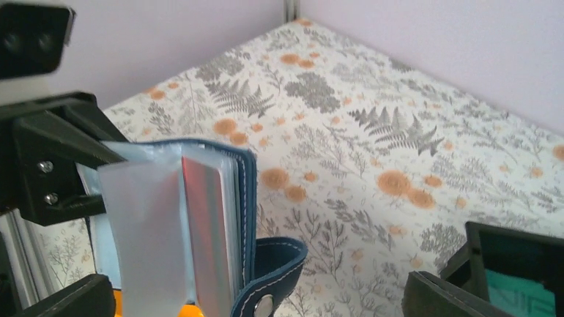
Operator: lateral delta fingertips to the wallet at (181, 254)
Robot: 4.5 cm to the left to line up with the wallet at (181, 254).
Operator: How far should I advance the hand so its fingertips are level with the wallet at (181, 254)?
Robot: 6.8 cm in the pointing direction.
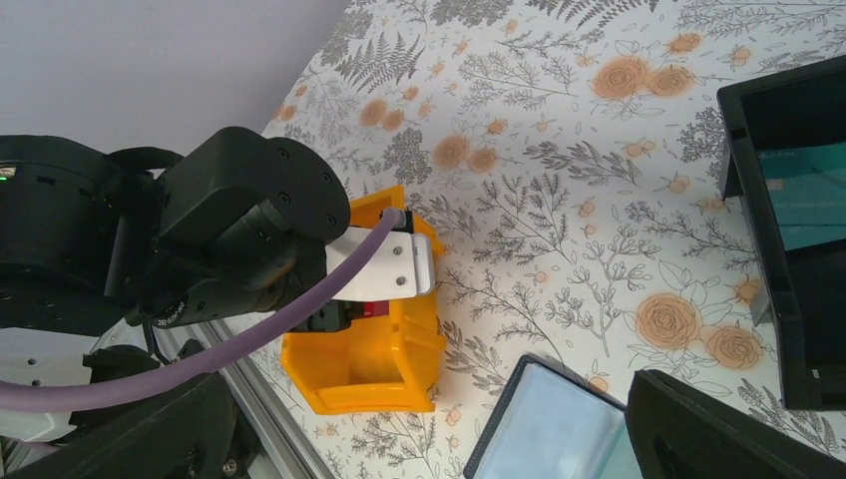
Operator: lateral delta fingertips to the orange bin at (362, 368)
Robot: 6.8 cm to the left to line up with the orange bin at (362, 368).
Operator: How far should I advance the hand so its fingertips are level with the orange bin at (362, 368)?
Robot: 24.3 cm in the pointing direction.
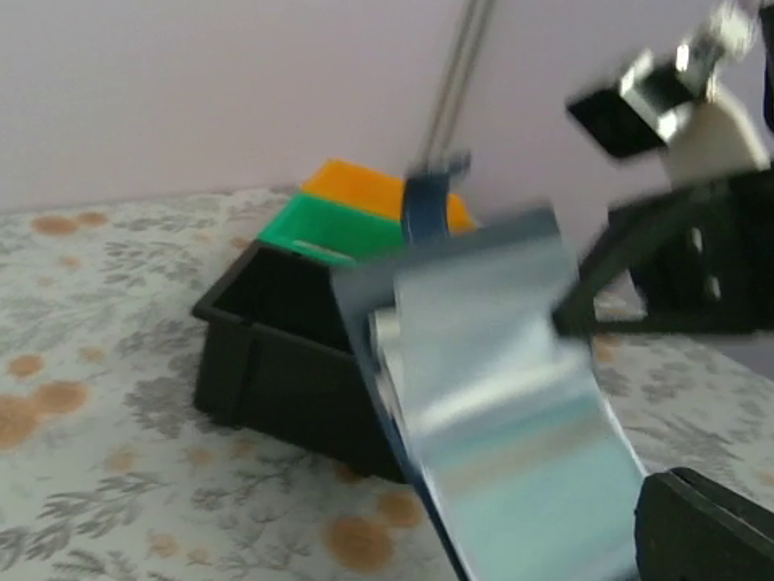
Operator: lateral delta fingertips to the black bin at (279, 383)
Robot: 1.8 cm to the left to line up with the black bin at (279, 383).
Operator: How far should I advance the hand so its fingertips are level with the black bin at (279, 383)?
Robot: 27.8 cm in the pointing direction.
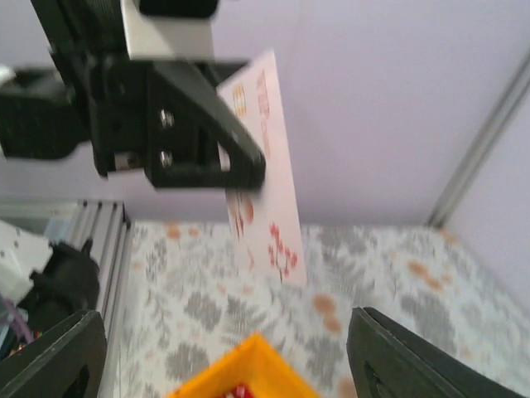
Operator: lateral delta fingertips to the white card at (263, 215)
Robot: 1.3 cm to the right to line up with the white card at (263, 215).
Operator: How far should I advance the hand so its fingertips are level with the white card at (263, 215)?
Robot: 5.7 cm in the pointing direction.
